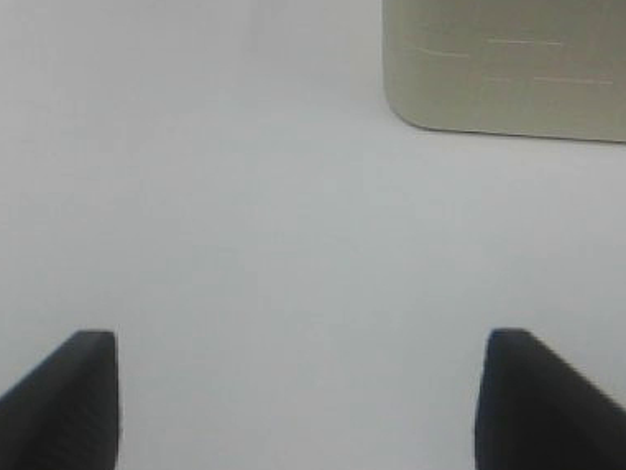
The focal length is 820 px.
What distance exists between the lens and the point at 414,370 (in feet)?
1.295

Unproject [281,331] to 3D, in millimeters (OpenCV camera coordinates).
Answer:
(-15, 47, 404)

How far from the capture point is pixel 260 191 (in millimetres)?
453

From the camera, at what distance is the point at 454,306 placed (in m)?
0.415

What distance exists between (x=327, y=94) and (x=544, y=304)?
179 millimetres

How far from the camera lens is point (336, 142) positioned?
47.5 centimetres

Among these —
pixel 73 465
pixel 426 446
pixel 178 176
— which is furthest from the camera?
pixel 178 176

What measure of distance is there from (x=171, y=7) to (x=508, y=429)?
0.480m

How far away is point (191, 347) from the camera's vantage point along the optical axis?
398 millimetres

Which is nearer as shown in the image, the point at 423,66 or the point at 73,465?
the point at 73,465

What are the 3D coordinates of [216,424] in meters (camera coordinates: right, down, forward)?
(-0.044, 0.085, 0.377)

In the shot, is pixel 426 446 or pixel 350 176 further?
pixel 350 176

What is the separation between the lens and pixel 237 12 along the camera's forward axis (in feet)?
1.763

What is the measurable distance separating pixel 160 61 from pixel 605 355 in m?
0.307

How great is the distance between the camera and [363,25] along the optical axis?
534 mm

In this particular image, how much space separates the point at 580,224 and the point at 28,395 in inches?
15.40

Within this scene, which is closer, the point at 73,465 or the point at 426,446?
the point at 73,465

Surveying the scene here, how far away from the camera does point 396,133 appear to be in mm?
480

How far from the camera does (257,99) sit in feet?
1.614

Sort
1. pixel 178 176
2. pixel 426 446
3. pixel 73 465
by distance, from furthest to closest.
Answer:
pixel 178 176
pixel 426 446
pixel 73 465

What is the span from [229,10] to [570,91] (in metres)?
0.230

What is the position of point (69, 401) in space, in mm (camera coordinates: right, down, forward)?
(-28, 19, 97)

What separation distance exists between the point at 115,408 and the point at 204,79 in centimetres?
40.1
